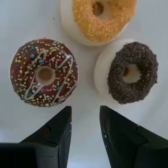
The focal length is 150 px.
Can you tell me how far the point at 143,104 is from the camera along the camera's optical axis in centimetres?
14.7

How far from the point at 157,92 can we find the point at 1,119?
13.6cm

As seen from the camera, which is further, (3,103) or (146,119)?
(146,119)

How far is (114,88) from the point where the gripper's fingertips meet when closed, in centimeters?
2.9

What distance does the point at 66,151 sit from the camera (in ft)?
0.252

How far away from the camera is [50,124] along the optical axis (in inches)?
2.79

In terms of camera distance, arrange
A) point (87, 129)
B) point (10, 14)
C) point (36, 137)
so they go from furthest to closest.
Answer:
point (87, 129) > point (10, 14) > point (36, 137)

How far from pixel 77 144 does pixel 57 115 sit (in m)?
0.065

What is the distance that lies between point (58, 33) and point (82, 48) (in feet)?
0.067

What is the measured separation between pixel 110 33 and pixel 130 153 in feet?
0.224

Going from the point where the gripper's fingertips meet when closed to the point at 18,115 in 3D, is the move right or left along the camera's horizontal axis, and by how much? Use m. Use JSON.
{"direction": "left", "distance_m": 0.048}

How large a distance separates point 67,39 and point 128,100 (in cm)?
6.4

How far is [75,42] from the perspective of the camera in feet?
0.369

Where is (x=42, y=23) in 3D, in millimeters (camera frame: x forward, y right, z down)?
(100, -28, -41)

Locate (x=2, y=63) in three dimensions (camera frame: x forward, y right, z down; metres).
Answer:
(0.097, -0.055, -0.014)

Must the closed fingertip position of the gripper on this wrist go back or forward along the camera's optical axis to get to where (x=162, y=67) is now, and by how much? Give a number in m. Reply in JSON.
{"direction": "forward", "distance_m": 0.034}

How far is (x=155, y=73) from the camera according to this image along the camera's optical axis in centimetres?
11.9

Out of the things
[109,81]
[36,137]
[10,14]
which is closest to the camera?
[36,137]

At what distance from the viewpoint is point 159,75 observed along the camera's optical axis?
5.72 inches

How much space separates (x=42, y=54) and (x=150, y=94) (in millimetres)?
111

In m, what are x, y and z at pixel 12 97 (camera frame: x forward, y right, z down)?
(0.105, -0.053, 0.010)

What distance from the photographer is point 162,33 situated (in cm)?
13.3

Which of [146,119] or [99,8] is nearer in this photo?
[99,8]

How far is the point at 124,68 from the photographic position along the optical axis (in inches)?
4.40

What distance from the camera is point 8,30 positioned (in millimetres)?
92

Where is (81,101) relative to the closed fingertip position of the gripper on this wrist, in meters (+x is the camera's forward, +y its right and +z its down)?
(0.017, 0.000, -0.006)

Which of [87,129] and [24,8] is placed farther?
[87,129]
